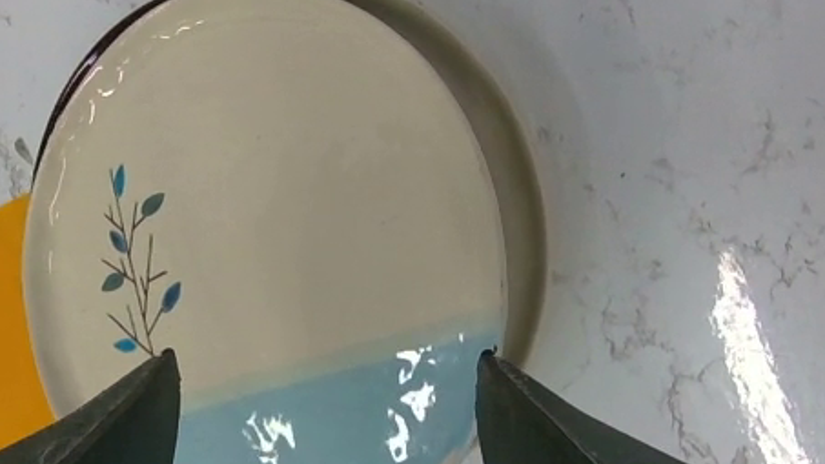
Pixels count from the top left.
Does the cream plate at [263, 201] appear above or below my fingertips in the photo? above
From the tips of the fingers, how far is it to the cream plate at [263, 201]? about 0.107 m
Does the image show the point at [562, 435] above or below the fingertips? below
